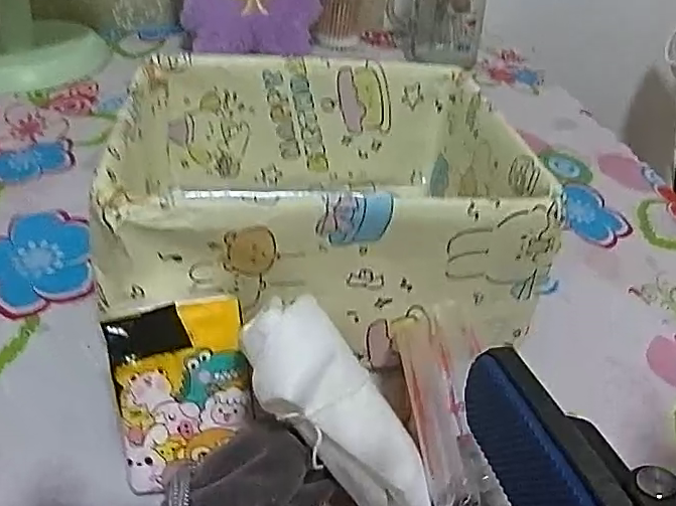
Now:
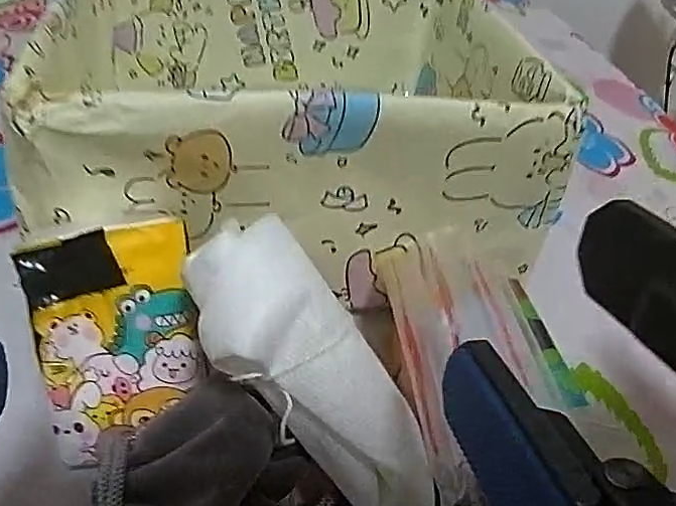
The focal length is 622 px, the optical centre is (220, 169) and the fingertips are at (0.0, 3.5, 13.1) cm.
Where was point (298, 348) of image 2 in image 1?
[326, 393]
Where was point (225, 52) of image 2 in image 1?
[265, 146]
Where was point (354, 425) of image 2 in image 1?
[370, 454]
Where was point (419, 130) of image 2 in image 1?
[425, 223]
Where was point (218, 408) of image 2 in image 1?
[264, 441]
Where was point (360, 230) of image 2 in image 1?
[378, 304]
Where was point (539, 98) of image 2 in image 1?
[528, 192]
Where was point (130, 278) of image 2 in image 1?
[195, 342]
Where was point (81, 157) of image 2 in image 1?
[156, 246]
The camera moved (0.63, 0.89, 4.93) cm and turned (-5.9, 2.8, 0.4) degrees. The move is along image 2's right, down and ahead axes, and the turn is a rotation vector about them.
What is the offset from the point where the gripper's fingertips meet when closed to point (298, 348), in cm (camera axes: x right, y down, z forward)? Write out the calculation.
In image 1: (326, 393)
Lens distortion: too large to triangulate
Estimated depth ≈ 13.5 cm
Right of the camera ≈ 1.8 cm
Down from the camera ≈ 4.0 cm
From the fingertips = (right, down, depth) - fingertips = (1.8, 4.0, 13.5) - (0.0, 3.5, 13.1) = (1.8, 0.5, 0.4) cm
Between the fingers? yes
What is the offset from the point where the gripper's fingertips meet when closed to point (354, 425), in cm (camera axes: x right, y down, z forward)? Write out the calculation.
In image 1: (370, 454)
Lens distortion: too large to triangulate
Estimated depth ≈ 13.4 cm
Right of the camera ≈ 3.1 cm
Down from the camera ≈ 6.0 cm
From the fingertips = (right, down, depth) - fingertips = (3.1, 6.0, 13.4) - (0.0, 3.5, 13.1) = (3.1, 2.5, 0.3) cm
Between the fingers? no
